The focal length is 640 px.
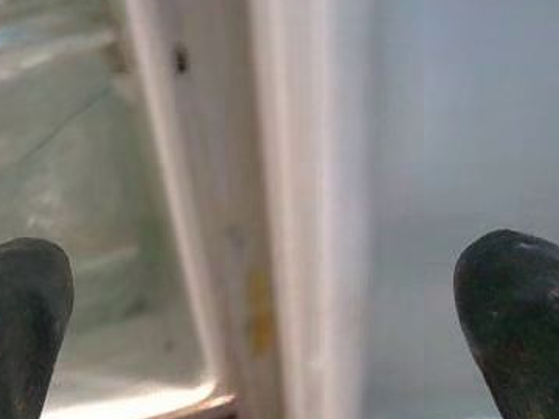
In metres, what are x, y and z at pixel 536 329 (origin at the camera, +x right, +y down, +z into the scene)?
(0.031, 0.015, 0.078)

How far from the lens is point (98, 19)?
13.04 inches

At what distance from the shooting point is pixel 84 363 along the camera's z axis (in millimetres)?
439

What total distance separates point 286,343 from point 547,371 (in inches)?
10.12

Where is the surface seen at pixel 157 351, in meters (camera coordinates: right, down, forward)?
(-0.088, 0.103, 0.445)

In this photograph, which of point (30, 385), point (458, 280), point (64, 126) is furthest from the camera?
point (64, 126)

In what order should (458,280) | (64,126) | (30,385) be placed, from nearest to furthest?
(30,385)
(458,280)
(64,126)

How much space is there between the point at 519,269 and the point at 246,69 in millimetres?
157

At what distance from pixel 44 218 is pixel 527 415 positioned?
0.364 m

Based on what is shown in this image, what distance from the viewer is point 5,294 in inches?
2.84

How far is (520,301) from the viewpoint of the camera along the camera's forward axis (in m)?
0.083

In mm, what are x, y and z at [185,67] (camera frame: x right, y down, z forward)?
(-34, -50, 225)

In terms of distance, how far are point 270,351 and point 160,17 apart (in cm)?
18.7

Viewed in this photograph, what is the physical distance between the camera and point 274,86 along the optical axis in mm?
222

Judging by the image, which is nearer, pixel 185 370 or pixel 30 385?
pixel 30 385

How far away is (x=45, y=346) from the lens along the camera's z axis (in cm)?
8.2

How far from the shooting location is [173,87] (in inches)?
8.99

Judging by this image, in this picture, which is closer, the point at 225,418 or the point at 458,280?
the point at 458,280

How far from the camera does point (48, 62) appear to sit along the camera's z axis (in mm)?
333

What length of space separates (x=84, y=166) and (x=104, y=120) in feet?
0.116

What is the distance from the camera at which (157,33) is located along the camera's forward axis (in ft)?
0.708
